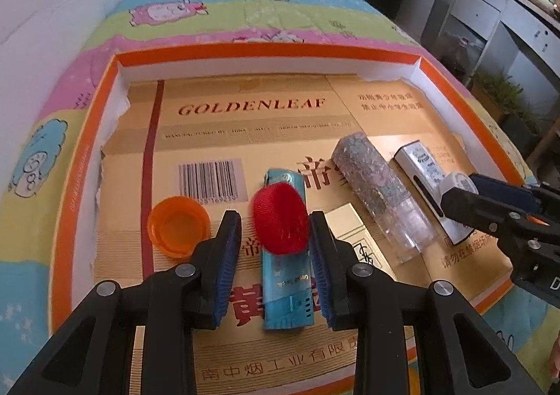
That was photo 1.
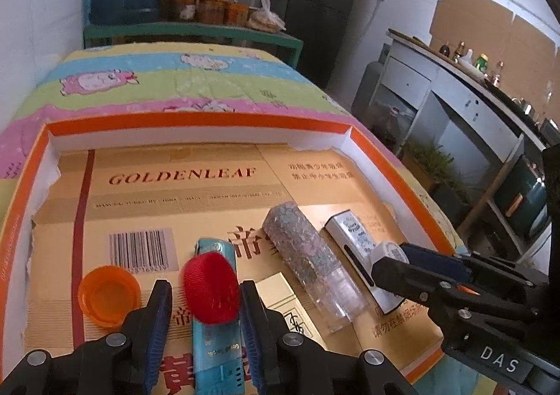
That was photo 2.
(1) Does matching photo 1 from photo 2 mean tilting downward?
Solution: Yes
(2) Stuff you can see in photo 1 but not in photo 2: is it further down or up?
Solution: Down
